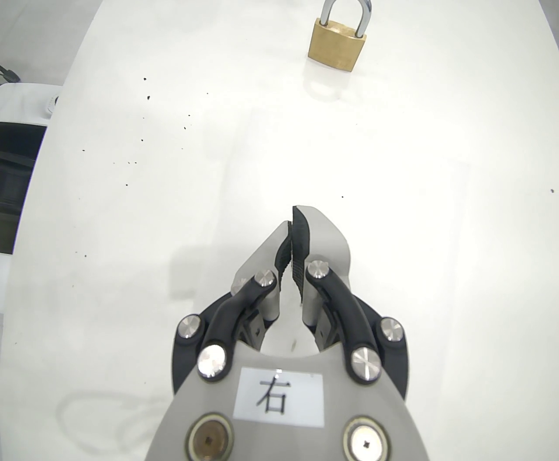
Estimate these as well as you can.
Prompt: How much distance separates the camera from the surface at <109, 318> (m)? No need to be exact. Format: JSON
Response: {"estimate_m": 0.13}

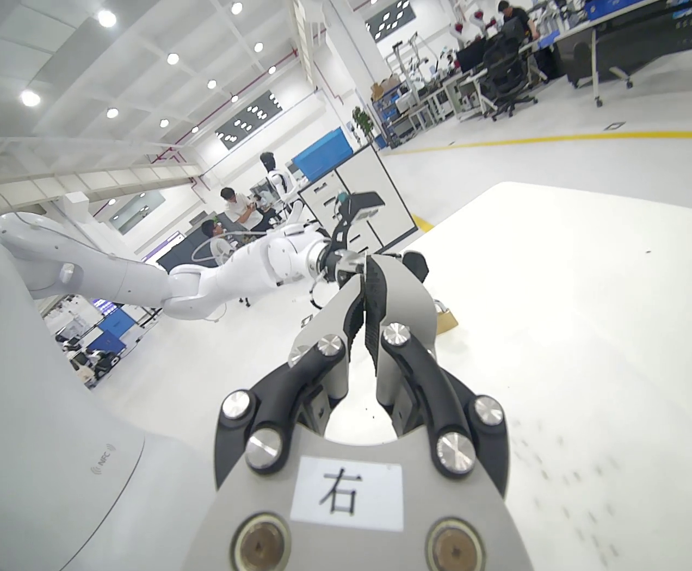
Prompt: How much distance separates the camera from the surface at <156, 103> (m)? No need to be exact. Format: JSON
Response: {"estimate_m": 4.20}

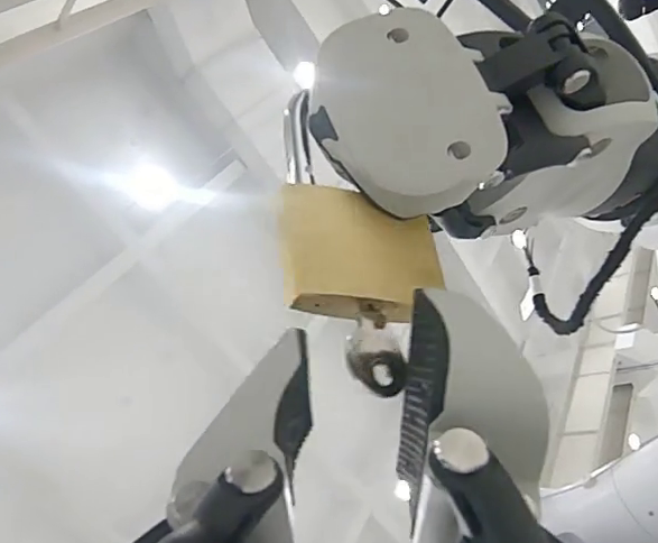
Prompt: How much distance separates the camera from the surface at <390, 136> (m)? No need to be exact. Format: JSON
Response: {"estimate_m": 0.14}

